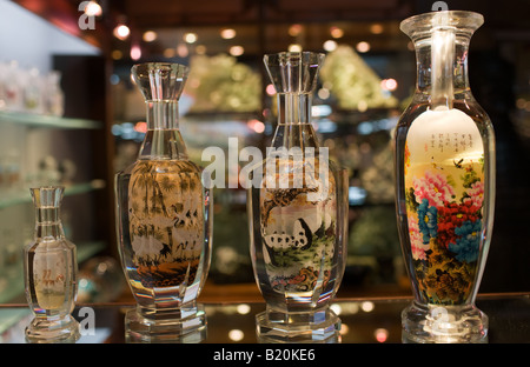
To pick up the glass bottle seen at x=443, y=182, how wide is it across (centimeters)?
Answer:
6.5 centimeters
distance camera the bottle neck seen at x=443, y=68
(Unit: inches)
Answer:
22.9 inches
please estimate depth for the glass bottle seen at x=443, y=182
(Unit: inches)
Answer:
22.0 inches
